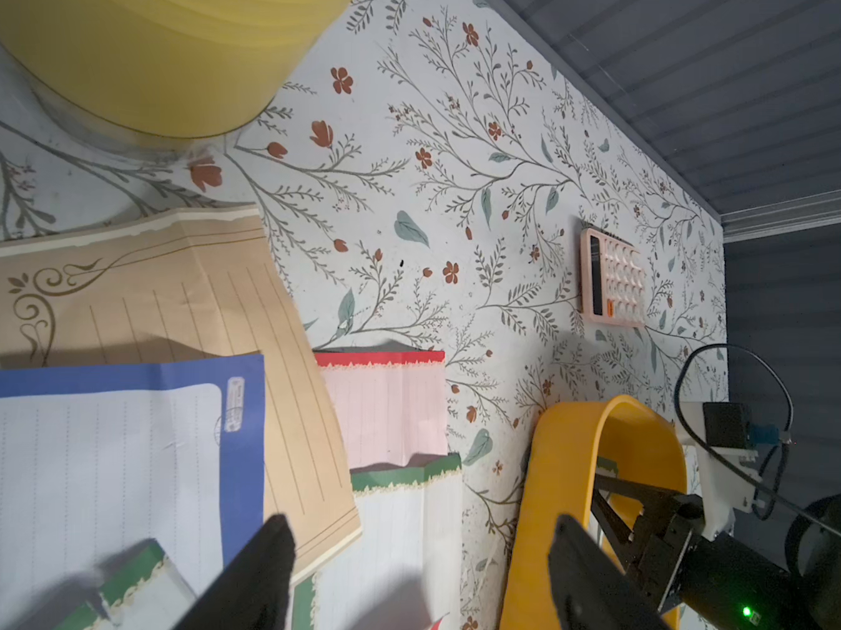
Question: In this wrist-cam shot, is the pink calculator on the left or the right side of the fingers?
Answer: Right.

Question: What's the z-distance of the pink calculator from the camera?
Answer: 0.438 meters.

